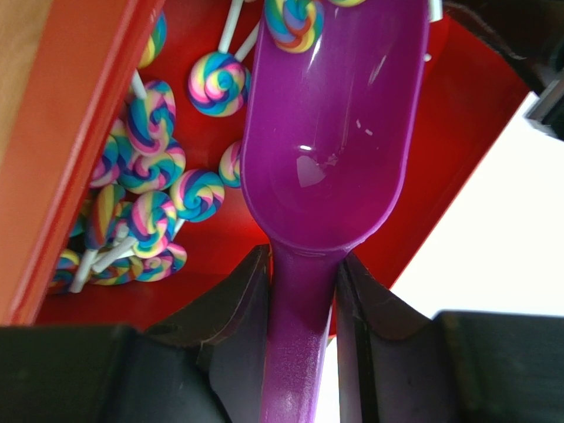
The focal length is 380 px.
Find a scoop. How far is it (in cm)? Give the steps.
Position in the image: (330, 132)
Endpoints: (244, 197), (387, 217)
Span in the image = √((387 − 244)² + (217 − 197)²) = 144 px
Real span ≈ 4.5 cm
Distance = focal length × real span ÷ span in the image = 380 × 4.5 ÷ 144 = 11.9 cm
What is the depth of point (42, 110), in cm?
11.5
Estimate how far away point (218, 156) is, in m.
0.21
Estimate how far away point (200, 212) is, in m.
0.20
